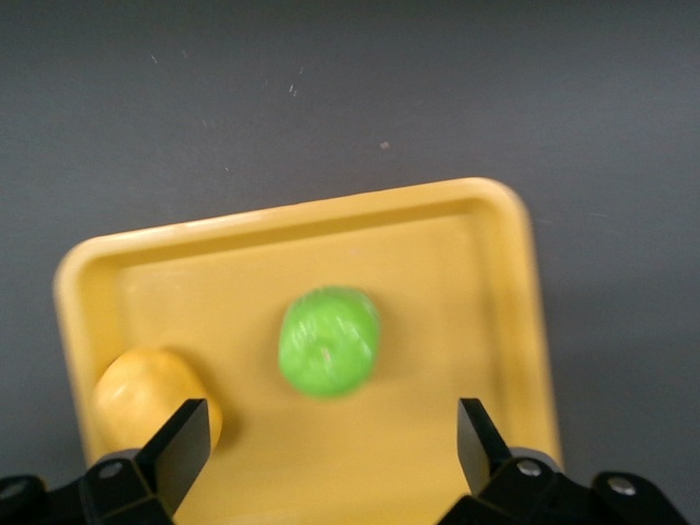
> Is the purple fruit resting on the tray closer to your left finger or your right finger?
There is no purple fruit on the tray; the fruits there are green and yellow.
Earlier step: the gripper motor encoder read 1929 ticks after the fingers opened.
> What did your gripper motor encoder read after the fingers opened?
1929 ticks
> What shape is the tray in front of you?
The tray is a rectangle with rounded corners.
> What is the depth value of the apple @ (x=327, y=340)?
25.1 cm
> What's the 3D distance the apple @ (x=327, y=340) to pixel (x=518, y=459)?
15.2 cm
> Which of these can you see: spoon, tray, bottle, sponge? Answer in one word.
Tray
> Is pixel (x=137, y=137) less than 13 cm from the camera?
no
